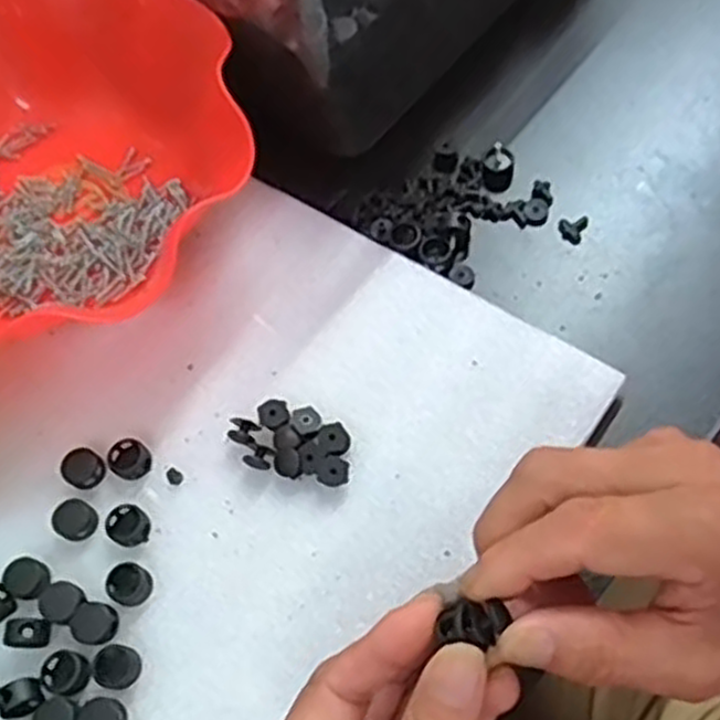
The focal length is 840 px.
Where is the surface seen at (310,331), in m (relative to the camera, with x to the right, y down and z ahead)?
(-0.023, -0.013, 0.411)

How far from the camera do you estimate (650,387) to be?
382 mm

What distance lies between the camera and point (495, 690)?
0.856ft

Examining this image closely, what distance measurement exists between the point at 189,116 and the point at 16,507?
0.667ft

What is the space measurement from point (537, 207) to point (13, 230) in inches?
10.68

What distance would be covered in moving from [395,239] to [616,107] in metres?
0.148

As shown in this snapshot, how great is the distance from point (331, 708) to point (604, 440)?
0.607ft

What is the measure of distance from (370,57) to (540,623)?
0.941ft

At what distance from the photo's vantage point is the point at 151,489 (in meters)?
0.385

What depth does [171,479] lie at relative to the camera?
385 mm

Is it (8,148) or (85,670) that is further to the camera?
(8,148)

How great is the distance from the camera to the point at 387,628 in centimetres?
25.6

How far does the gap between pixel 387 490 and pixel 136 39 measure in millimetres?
265

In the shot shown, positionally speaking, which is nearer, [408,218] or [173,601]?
[173,601]

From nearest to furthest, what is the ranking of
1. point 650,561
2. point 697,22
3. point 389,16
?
1. point 650,561
2. point 389,16
3. point 697,22

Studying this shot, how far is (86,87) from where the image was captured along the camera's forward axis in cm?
47.6

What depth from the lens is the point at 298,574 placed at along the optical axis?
14.06 inches

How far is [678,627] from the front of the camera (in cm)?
24.3

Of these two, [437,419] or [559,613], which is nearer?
[559,613]

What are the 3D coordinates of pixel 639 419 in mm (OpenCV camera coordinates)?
(130, 27, 378)

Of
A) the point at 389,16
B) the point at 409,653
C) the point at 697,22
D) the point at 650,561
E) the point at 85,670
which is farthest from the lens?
the point at 697,22

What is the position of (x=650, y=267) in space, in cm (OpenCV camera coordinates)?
(14.5, -4.6, 41.1)

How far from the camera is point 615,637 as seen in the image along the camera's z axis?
0.239 m
